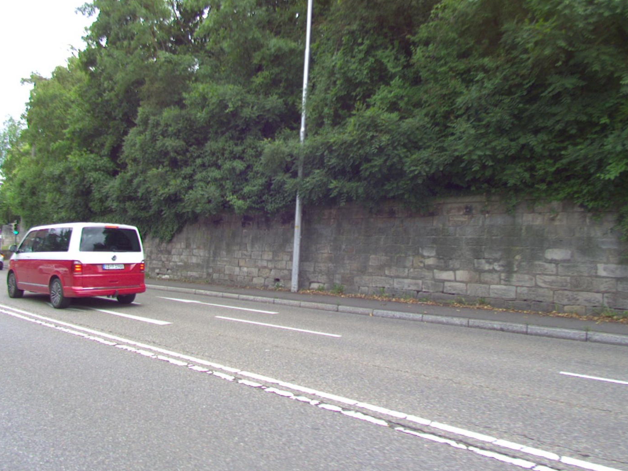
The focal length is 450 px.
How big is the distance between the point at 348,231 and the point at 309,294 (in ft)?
7.05

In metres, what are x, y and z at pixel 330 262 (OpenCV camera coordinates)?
(0.44, 0.74, 13.06)

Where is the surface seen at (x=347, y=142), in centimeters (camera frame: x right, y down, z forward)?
(79, -224, 1135)

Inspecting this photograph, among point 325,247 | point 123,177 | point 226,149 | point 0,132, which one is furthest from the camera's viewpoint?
point 0,132

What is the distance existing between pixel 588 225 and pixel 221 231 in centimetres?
1093

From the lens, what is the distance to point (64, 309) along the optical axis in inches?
418

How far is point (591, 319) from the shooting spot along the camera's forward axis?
9357mm

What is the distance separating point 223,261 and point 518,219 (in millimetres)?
9525

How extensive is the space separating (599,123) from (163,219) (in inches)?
588

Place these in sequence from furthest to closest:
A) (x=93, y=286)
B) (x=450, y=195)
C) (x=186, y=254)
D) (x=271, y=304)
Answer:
(x=186, y=254) → (x=271, y=304) → (x=450, y=195) → (x=93, y=286)

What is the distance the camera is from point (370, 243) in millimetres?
12391

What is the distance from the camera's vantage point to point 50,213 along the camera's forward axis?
25.5 meters

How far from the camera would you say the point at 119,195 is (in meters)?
18.5

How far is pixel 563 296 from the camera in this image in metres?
9.72

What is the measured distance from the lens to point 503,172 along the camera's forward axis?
10.1 meters

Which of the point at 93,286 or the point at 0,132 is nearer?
the point at 93,286

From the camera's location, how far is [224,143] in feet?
47.7

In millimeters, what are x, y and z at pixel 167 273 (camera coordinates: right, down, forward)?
(-3325, 828, 9969)

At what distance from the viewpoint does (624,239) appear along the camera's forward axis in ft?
30.4

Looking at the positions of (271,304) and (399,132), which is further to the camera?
(271,304)

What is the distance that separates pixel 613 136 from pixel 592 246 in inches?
81.4

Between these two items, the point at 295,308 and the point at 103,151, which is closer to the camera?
the point at 295,308

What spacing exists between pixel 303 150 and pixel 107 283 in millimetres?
6016
